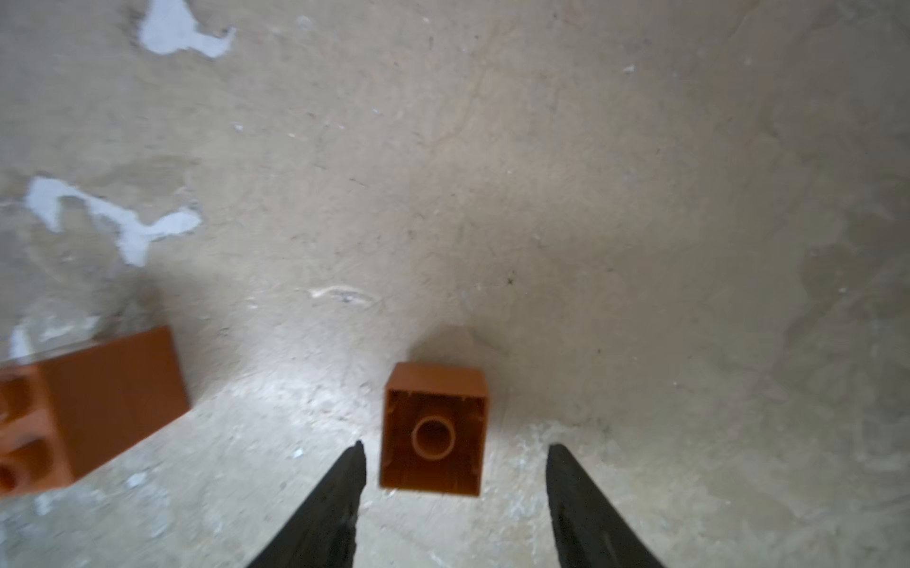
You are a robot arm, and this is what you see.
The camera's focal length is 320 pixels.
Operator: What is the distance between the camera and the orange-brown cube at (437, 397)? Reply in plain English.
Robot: The orange-brown cube at (437, 397) sits 4.2 inches from the camera.
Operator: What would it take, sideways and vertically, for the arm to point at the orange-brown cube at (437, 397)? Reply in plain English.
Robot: For a straight-on approach to the orange-brown cube at (437, 397), shift the end effector 0.2 inches to the left and 0.3 inches up.
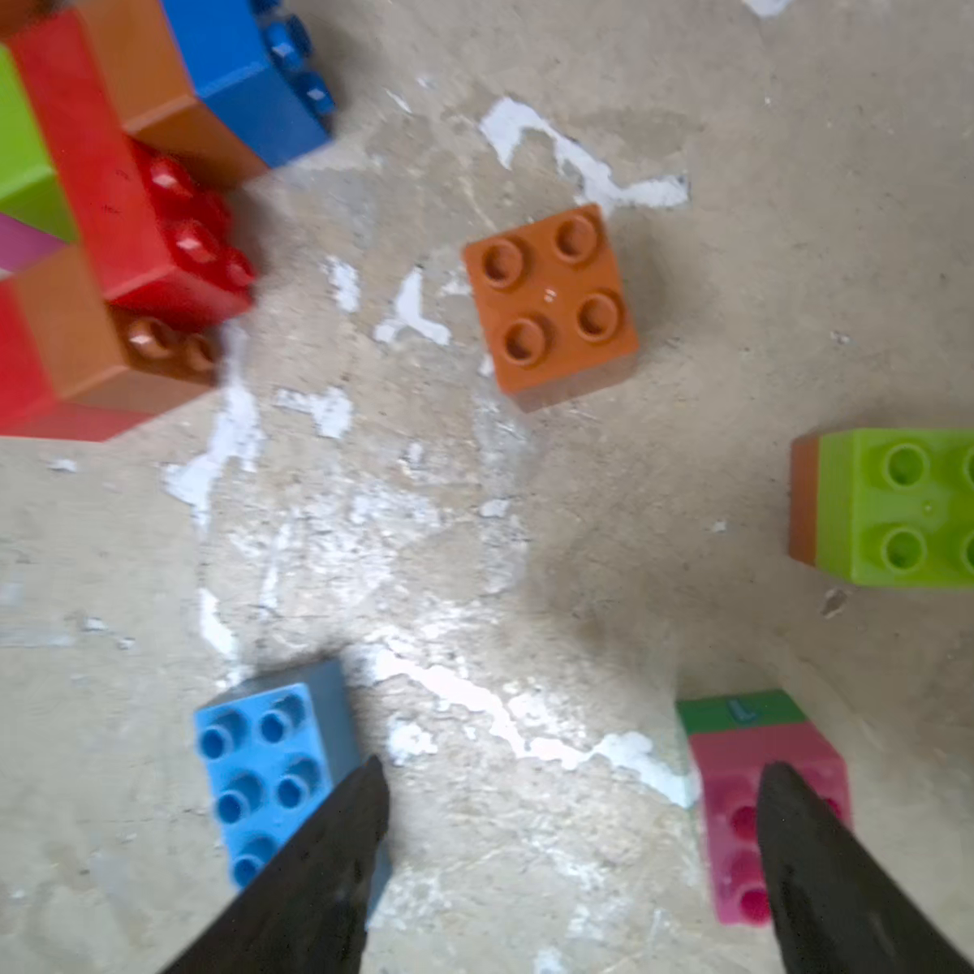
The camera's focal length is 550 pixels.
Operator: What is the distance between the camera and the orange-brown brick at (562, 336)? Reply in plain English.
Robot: The orange-brown brick at (562, 336) sits 4.6 inches from the camera.
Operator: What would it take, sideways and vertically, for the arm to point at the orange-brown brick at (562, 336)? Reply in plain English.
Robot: For a straight-on approach to the orange-brown brick at (562, 336), shift the end effector 0.1 inches to the left and 2.4 inches up.
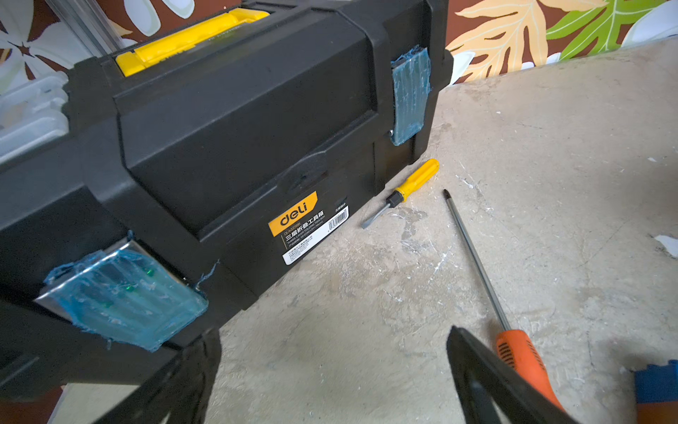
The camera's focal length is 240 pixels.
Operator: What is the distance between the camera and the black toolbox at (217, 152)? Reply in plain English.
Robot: The black toolbox sits 5.4 inches from the camera.
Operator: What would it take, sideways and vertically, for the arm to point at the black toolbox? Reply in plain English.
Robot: For a straight-on approach to the black toolbox, shift the end effector 2.7 inches to the left and 2.1 inches up.
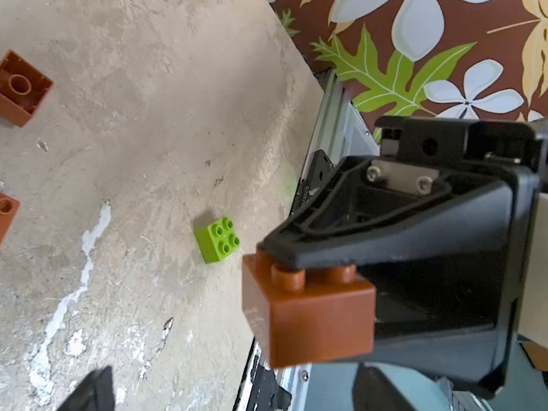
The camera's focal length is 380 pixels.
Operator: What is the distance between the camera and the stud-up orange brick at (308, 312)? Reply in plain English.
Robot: The stud-up orange brick at (308, 312) sits 4.1 inches from the camera.
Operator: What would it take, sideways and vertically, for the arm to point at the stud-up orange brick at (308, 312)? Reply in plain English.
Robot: For a straight-on approach to the stud-up orange brick at (308, 312), shift the end effector 0.7 inches to the right and 0.4 inches up.
